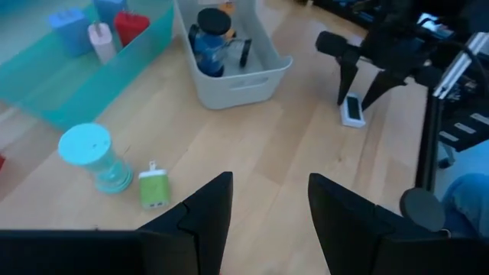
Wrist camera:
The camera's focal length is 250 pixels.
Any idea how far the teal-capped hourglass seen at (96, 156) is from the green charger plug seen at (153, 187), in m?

The 3D distance between the teal-capped hourglass and the green charger plug comes to 0.077 m.

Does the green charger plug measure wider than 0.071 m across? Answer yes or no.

No.

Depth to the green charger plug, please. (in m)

The distance between the lens and the green charger plug is 0.285 m.

